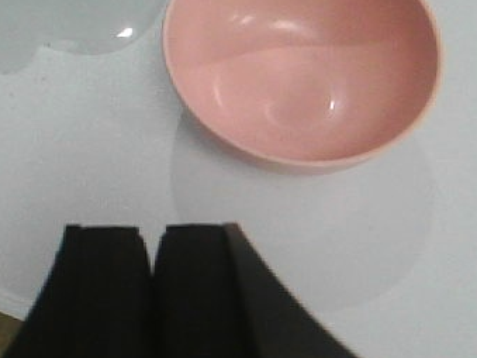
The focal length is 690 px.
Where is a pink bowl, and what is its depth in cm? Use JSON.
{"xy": [301, 47], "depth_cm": 38.9}
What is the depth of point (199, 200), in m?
0.363
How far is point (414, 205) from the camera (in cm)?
36.0
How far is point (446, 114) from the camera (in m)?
0.384
